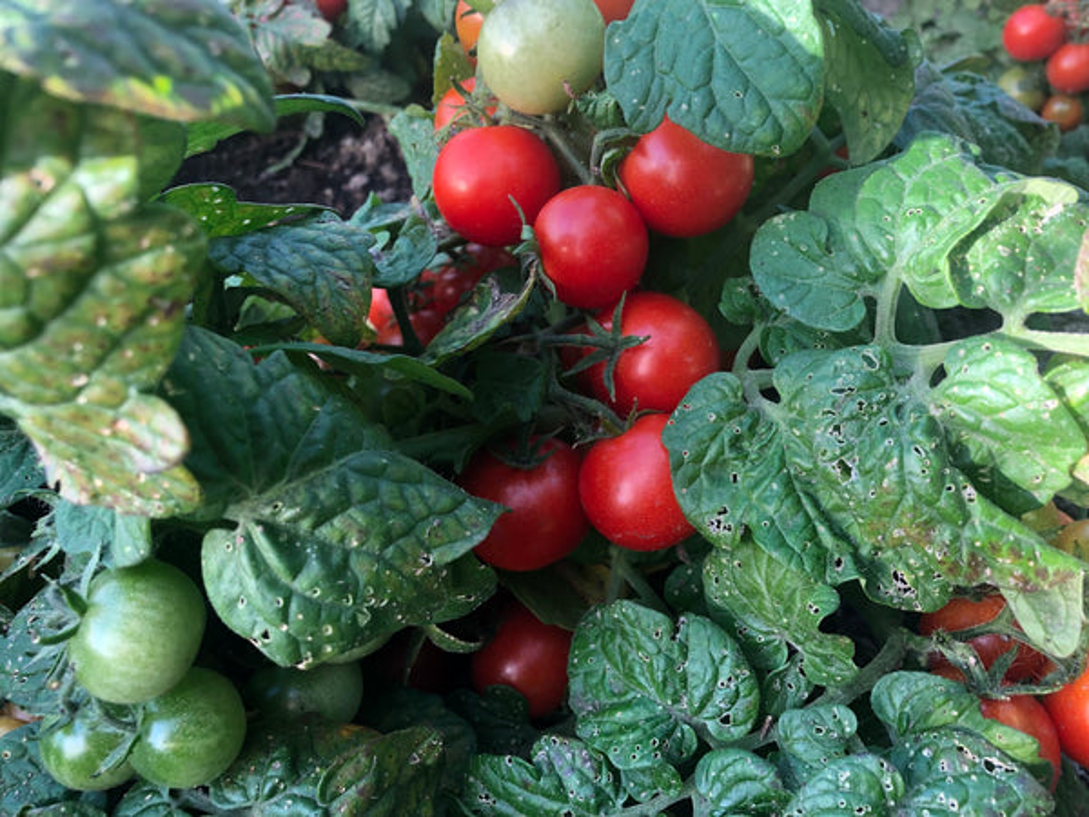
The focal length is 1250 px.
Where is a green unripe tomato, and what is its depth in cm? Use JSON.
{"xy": [138, 632], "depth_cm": 27.4}
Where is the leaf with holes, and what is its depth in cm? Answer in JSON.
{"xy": [657, 685], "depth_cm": 33.0}
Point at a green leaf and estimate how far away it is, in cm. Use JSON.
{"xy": [316, 511], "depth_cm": 27.9}
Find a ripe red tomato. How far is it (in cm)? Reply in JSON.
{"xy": [656, 354], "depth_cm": 34.3}
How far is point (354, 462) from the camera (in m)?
0.289
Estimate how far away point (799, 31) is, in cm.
31.5
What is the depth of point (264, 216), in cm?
33.5
